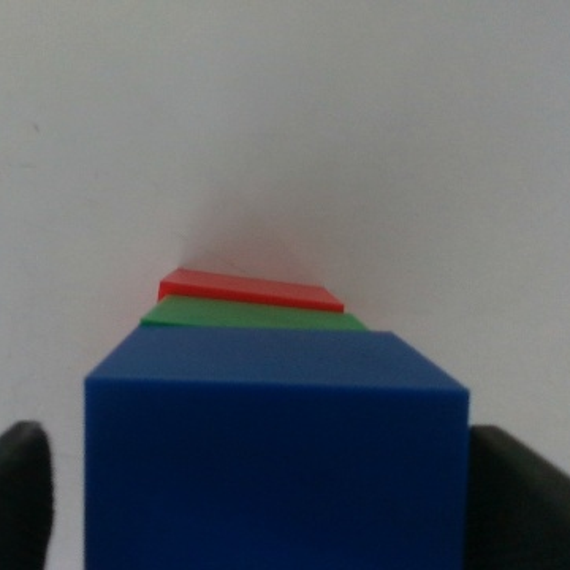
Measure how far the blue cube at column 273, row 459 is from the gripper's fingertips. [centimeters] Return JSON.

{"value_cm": 2.1}

